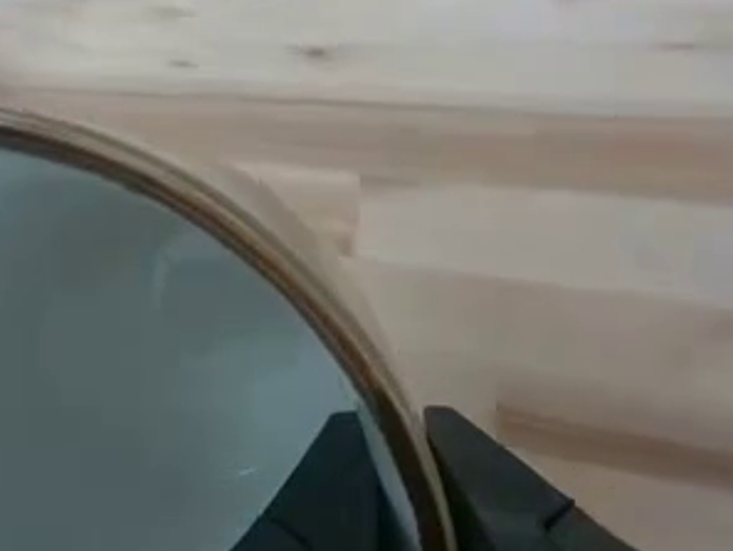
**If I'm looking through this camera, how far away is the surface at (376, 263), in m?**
0.415 m

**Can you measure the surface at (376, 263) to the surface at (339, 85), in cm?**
9.2 cm

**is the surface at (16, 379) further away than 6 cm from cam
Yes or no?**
Yes

